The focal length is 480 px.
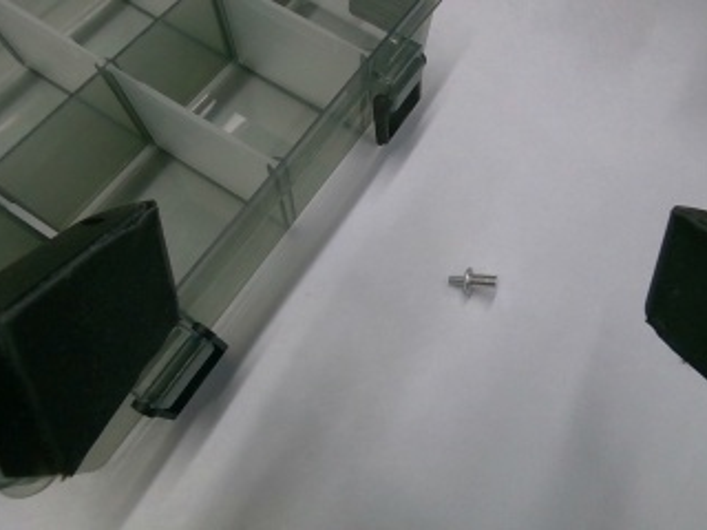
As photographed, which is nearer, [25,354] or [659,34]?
[25,354]

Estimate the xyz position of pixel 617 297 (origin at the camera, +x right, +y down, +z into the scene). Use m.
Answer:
(0.097, 0.012, 0.169)

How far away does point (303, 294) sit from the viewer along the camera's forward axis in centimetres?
16.6

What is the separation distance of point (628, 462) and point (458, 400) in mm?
59

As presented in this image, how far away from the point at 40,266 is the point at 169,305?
24 millimetres

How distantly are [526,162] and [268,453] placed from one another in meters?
0.143

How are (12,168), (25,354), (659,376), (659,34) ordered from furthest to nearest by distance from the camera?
1. (659,34)
2. (659,376)
3. (12,168)
4. (25,354)

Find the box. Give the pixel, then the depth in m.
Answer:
(169, 122), 0.154 m

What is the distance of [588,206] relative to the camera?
182mm

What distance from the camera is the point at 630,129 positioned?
19.6 centimetres

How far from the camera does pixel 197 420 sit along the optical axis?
0.495ft

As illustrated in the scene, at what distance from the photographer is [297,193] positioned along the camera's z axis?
0.510 feet

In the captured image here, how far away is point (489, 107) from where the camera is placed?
19.7cm

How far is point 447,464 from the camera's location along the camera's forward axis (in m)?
0.148

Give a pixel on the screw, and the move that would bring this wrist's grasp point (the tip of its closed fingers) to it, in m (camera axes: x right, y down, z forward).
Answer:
(473, 283), offset (0.030, 0.011, 0.059)

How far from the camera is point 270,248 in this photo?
16.4 centimetres

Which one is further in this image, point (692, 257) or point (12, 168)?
point (12, 168)

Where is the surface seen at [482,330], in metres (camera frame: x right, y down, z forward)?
(0.045, 0.023, 0.163)

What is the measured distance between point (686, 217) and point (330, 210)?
0.121m
